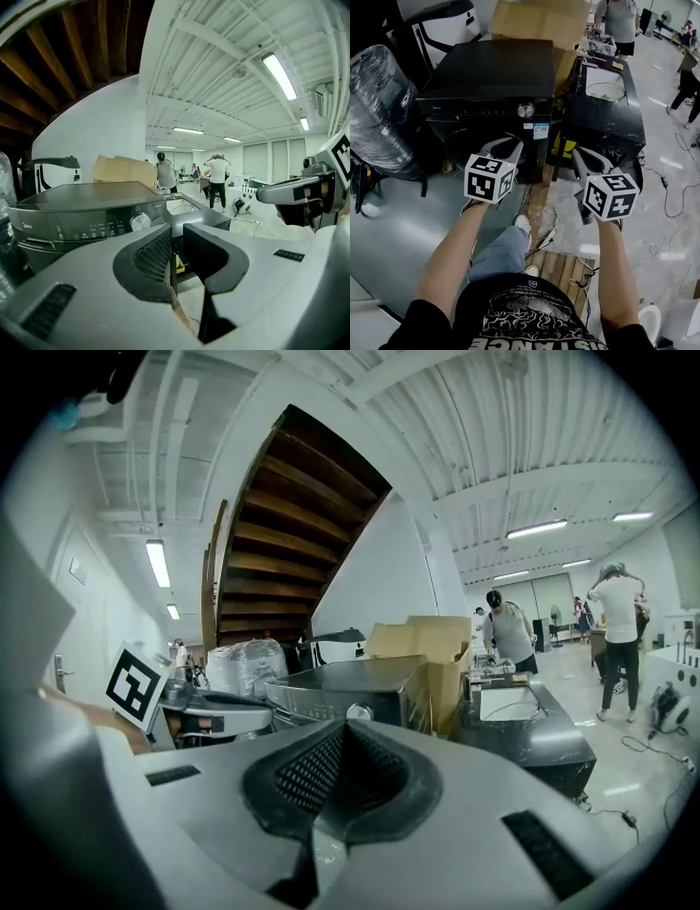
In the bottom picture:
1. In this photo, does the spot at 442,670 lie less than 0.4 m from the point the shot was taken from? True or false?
false
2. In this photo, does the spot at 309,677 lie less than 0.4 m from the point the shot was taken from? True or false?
false
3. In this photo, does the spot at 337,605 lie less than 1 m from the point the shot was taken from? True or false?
false
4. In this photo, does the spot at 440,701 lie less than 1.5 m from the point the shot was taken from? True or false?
true
